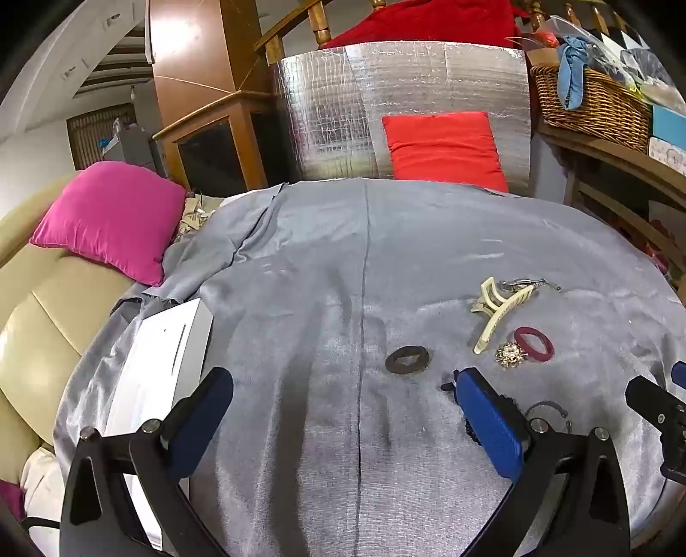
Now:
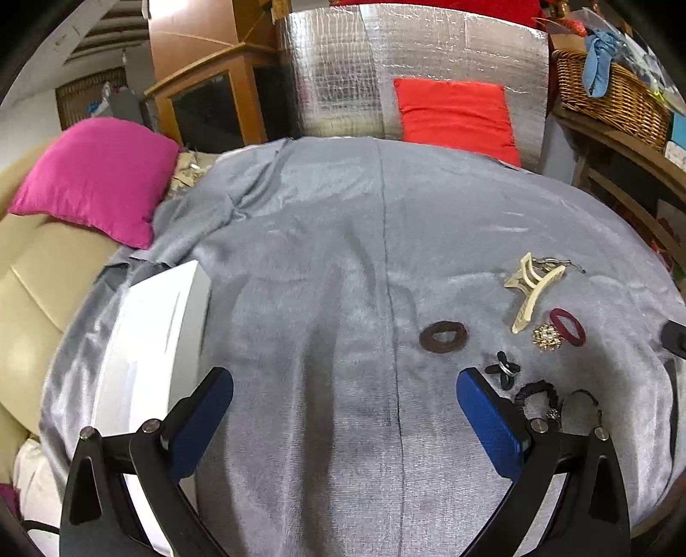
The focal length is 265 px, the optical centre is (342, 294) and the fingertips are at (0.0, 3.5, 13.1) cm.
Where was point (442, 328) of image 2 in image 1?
[407, 352]
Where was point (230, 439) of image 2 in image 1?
[221, 444]
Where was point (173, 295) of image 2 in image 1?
[180, 327]
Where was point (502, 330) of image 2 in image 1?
[464, 352]
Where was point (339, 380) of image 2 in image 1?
[312, 397]
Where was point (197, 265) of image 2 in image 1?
[200, 301]
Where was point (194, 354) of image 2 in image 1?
[195, 376]
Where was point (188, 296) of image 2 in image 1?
[191, 328]
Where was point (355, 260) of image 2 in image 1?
[334, 296]
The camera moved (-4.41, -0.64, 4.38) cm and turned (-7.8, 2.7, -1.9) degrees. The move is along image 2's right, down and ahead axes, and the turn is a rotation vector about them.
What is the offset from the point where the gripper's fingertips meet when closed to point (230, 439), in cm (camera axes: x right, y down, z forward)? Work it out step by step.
In image 1: (221, 444)
Lens distortion: too large to triangulate
Depth by eye: about 18.9 cm
Right of the camera: about -9.7 cm
Down from the camera: about 12.5 cm
Offset = (right, down, depth) - fingertips = (-9.7, 12.5, 18.9) - (0.0, 3.5, 13.1) = (-9.7, 9.0, 5.8) cm
Would the fingertips close on that exact spot? no
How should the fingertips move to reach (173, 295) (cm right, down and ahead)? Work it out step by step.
In image 1: (180, 327)
Lens distortion: too large to triangulate
Depth by eye: about 28.6 cm
Right of the camera: about -21.4 cm
Down from the camera: about 0.1 cm
Offset = (right, down, depth) - fingertips = (-21.4, 0.1, 28.6) - (0.0, 3.5, 13.1) = (-21.4, -3.4, 15.5) cm
Would the fingertips close on that exact spot? no
